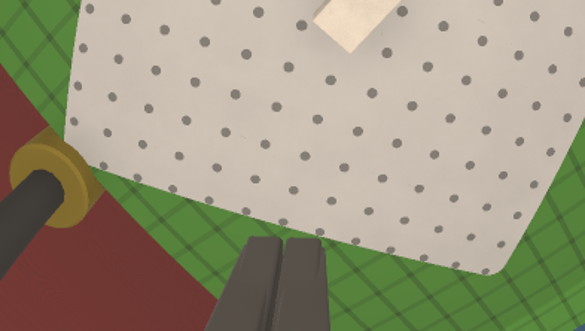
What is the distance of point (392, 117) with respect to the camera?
381 mm

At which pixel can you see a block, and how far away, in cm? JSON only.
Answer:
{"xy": [359, 5], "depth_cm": 30.7}

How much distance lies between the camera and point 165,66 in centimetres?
37.5

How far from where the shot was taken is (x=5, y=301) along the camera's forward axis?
494 mm

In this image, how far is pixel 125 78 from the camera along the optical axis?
38.2 centimetres

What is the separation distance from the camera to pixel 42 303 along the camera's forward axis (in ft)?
1.776

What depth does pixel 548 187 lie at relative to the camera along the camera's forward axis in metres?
0.400

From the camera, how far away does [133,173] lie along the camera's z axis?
42.2 centimetres

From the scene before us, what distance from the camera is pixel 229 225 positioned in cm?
44.0
